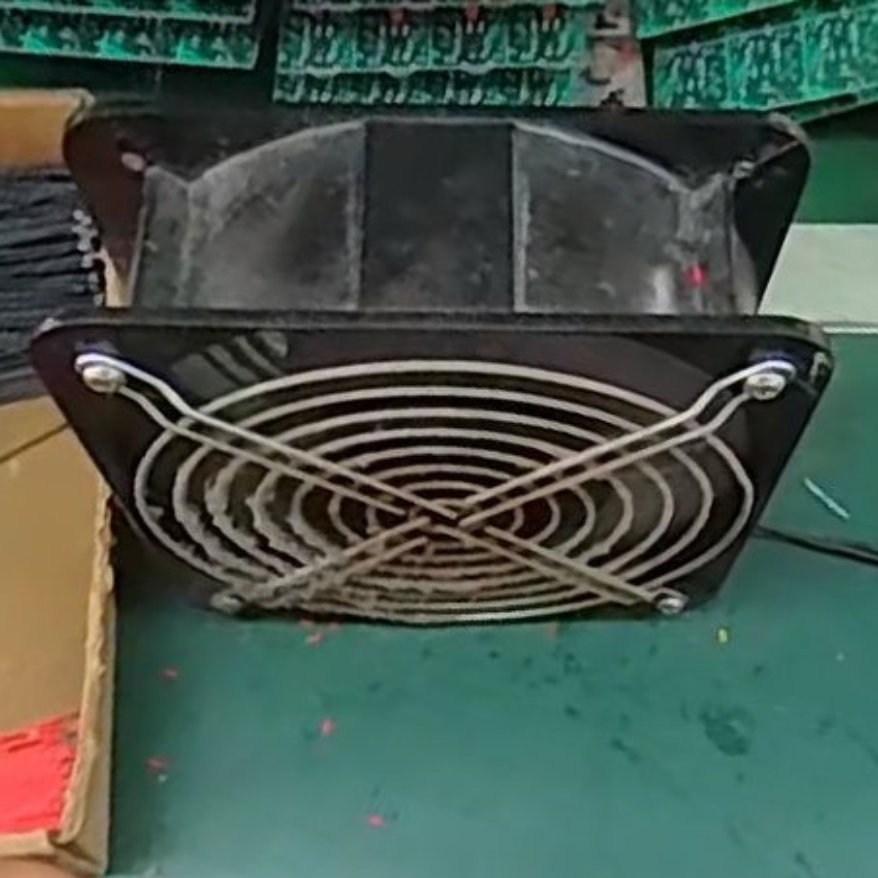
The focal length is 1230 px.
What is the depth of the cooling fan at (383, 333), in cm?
29.7
